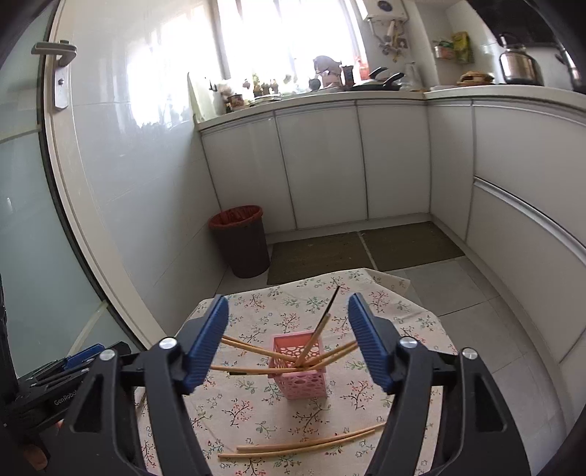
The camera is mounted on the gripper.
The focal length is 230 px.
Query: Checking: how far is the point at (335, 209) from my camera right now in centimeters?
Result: 120.4 centimetres
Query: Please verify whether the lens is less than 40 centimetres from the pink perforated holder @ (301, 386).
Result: yes
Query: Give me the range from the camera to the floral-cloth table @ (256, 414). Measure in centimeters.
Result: 29.1 centimetres
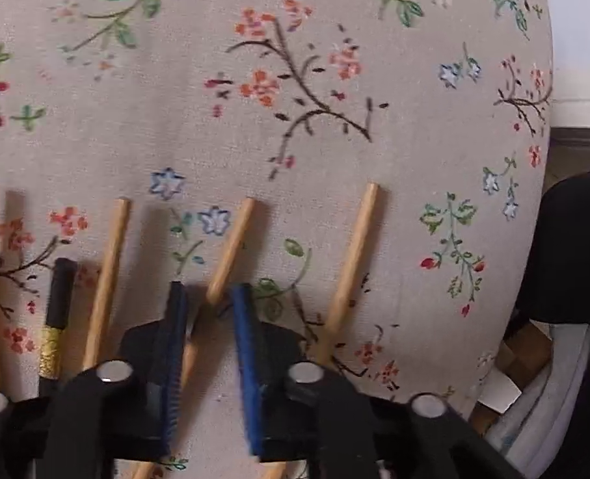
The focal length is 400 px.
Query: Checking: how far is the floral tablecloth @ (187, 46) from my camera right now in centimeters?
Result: 10.4 centimetres
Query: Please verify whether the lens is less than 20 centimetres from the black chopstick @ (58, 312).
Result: yes
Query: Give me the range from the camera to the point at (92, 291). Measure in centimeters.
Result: 11.1 centimetres
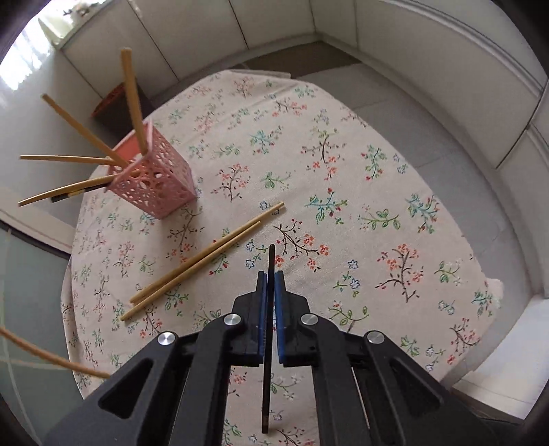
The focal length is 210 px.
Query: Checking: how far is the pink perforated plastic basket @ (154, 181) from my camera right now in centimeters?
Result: 21.1 centimetres
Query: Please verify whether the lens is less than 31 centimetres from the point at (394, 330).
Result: yes
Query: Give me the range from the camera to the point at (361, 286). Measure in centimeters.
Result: 18.0 centimetres
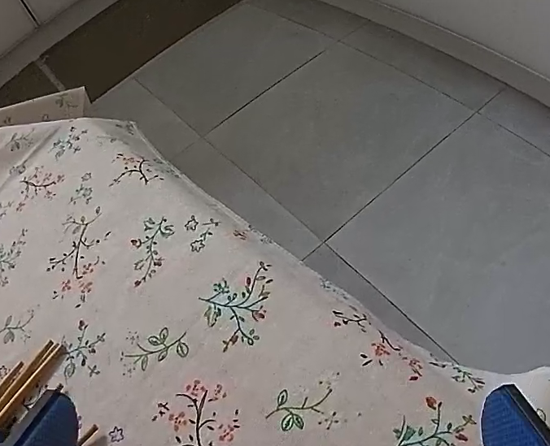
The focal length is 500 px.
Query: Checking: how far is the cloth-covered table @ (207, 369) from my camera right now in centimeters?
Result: 26.8 centimetres
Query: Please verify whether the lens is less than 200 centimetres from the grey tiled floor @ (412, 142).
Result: yes
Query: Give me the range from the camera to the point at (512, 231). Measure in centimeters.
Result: 55.0 centimetres
